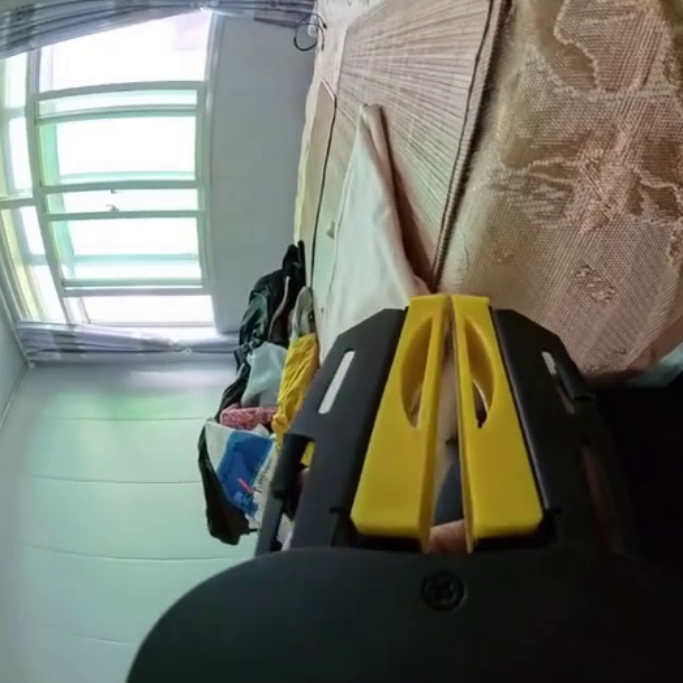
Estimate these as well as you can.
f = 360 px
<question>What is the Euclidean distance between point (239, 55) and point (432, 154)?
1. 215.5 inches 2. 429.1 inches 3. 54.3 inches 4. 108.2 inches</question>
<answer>4. 108.2 inches</answer>
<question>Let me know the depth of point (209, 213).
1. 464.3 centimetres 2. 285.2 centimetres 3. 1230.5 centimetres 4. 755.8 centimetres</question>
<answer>2. 285.2 centimetres</answer>
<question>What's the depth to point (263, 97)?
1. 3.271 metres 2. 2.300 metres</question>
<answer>2. 2.300 metres</answer>
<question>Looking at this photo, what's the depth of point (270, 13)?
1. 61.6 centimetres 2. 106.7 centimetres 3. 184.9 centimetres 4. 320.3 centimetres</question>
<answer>3. 184.9 centimetres</answer>
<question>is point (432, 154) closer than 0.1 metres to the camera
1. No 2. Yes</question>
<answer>1. No</answer>
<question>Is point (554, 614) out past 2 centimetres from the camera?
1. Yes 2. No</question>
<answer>1. Yes</answer>
